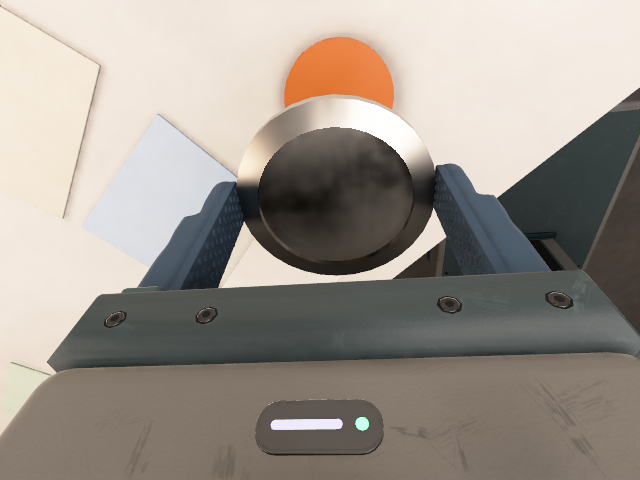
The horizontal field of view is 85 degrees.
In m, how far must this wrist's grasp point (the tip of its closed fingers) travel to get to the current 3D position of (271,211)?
0.031

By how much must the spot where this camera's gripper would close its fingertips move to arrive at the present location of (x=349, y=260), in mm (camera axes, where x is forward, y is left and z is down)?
(16, -8, 33)

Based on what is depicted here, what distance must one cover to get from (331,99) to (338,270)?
0.278 feet

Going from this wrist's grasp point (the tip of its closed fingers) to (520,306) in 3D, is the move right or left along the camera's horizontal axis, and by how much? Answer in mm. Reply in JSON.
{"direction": "right", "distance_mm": 32}

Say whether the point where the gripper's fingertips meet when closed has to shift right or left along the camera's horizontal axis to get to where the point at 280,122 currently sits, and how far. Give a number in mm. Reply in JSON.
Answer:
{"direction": "left", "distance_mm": 23}

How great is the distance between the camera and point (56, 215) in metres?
0.374

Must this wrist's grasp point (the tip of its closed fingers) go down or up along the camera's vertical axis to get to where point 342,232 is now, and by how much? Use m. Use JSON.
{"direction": "down", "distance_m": 0.018}

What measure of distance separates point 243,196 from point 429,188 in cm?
8.3

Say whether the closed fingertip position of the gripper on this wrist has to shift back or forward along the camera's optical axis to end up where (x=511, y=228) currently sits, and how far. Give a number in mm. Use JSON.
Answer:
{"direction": "back", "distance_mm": 53}

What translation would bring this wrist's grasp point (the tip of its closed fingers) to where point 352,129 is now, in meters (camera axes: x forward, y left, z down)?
(-0.022, -0.006, -0.022)

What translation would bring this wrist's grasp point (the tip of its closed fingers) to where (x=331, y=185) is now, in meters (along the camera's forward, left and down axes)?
(-0.008, 0.002, -0.002)

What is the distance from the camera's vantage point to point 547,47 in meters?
0.268

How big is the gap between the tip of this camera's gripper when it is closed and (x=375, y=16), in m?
0.178

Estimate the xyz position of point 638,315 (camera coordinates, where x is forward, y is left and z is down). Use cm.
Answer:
(146.5, -133.4, 31.6)

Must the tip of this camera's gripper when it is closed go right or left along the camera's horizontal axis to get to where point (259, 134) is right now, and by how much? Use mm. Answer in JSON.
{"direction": "left", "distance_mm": 32}

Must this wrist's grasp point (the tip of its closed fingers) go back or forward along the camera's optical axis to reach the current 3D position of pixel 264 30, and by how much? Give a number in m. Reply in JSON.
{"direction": "forward", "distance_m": 0.106}

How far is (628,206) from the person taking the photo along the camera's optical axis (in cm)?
116.9

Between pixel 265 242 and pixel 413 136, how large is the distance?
84 mm

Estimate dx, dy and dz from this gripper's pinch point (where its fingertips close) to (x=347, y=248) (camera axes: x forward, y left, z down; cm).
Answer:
(1.3, -0.7, 2.6)

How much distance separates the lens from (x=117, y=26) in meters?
0.271
